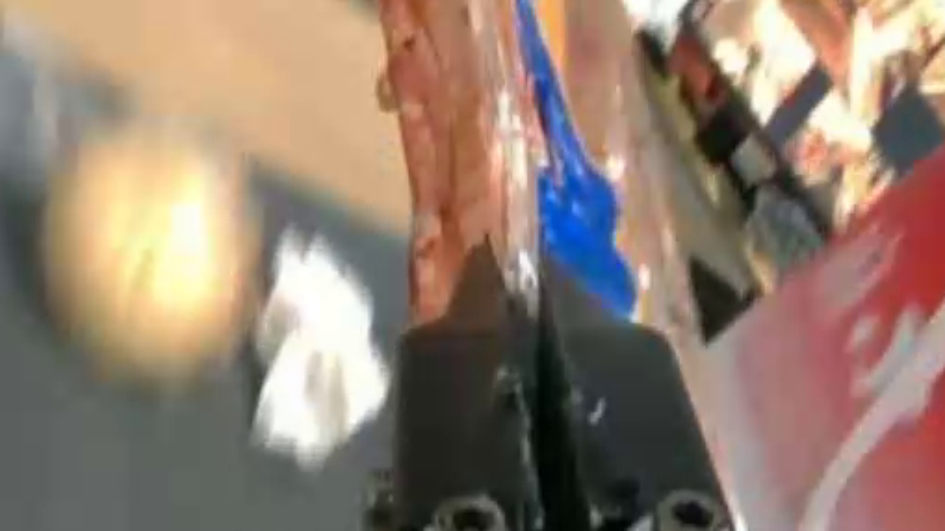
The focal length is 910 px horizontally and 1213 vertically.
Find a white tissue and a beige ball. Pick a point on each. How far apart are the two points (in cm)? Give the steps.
White tissue: pixel (323, 388), depth ≈ 39.1 cm
Beige ball: pixel (151, 227), depth ≈ 31.8 cm
Difference in the image plane ≈ 7.0 cm
Depth difference = 39.1 - 31.8 = 7.3 cm
Distance = sqrt(difference in the image plane^2 + depth difference^2) = sqrt(7.0^2 + 7.3^2) = 10.1 cm
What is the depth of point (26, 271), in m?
0.337
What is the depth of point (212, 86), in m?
0.525
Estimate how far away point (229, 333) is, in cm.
35.0
